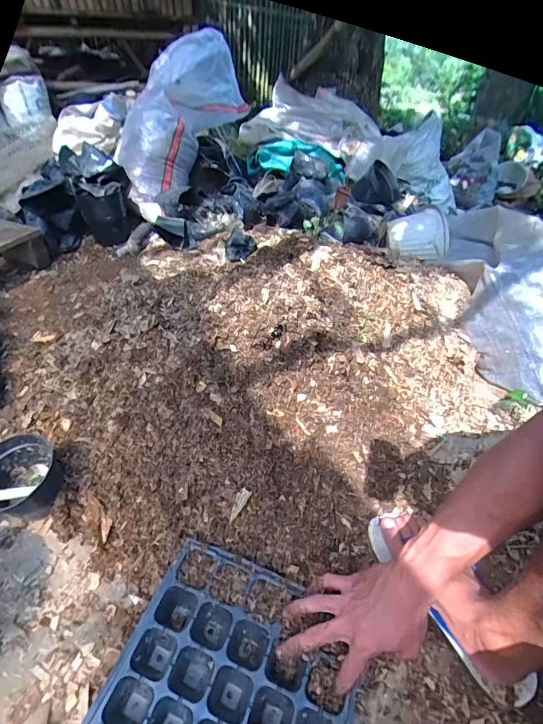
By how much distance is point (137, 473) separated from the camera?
619mm

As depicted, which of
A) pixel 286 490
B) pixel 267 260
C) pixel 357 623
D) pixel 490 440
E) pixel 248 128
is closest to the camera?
pixel 357 623

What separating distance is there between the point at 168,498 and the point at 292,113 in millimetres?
2254

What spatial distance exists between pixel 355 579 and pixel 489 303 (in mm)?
680

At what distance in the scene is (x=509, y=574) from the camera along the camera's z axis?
1.929ft

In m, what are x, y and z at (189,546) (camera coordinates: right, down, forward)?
(-0.120, 0.270, 0.568)

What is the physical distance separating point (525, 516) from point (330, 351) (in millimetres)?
402

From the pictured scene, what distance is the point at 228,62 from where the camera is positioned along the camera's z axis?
157.6 centimetres

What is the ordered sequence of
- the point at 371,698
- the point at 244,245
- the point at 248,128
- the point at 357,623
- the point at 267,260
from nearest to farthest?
1. the point at 357,623
2. the point at 371,698
3. the point at 267,260
4. the point at 244,245
5. the point at 248,128

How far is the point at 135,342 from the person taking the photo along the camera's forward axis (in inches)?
29.30

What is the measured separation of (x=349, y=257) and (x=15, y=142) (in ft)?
6.436

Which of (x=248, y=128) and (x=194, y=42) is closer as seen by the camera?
(x=194, y=42)

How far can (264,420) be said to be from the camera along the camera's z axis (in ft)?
2.142

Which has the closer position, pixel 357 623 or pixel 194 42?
pixel 357 623

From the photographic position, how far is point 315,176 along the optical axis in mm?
1695

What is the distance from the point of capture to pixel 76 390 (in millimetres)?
790

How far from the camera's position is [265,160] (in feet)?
6.091

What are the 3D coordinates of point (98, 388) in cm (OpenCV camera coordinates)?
(-33.1, 5.1, 73.9)

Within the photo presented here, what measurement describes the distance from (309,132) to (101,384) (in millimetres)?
1785

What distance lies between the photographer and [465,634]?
1.577 feet

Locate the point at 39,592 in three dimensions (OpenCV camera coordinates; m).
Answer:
(-0.341, 0.338, 0.570)

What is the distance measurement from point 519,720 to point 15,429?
940 mm
